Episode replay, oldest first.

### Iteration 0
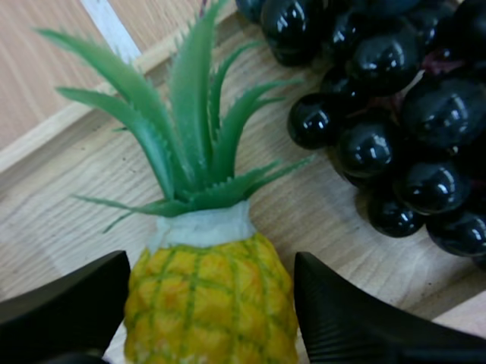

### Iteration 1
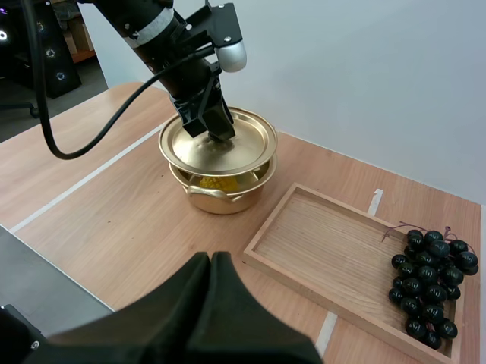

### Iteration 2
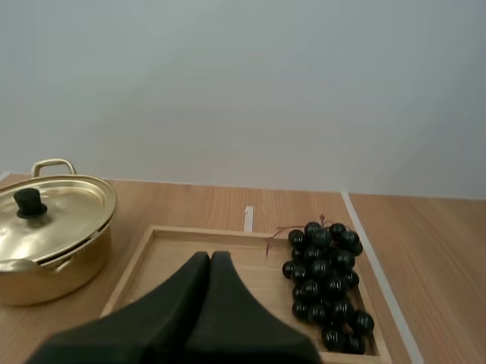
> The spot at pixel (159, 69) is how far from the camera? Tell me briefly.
Approximately 0.427m.
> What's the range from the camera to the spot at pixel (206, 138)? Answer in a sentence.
I'd say 0.484m.
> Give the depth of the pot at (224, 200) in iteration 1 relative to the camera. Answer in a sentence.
That's 0.399m.
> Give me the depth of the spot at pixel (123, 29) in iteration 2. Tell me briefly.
Roughly 0.402m from the viewpoint.
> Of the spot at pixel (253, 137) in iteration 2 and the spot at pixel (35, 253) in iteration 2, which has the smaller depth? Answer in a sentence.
That's the spot at pixel (35, 253) in iteration 2.
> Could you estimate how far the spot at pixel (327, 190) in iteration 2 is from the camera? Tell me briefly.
Around 0.523m.
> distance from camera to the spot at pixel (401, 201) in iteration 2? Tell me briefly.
Looks like 0.503m.
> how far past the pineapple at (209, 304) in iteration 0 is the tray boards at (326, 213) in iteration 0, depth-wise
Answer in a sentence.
Depth difference is 0.051m.
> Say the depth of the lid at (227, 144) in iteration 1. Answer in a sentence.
Its depth is about 0.427m.
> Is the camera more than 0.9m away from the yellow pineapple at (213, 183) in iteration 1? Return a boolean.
False
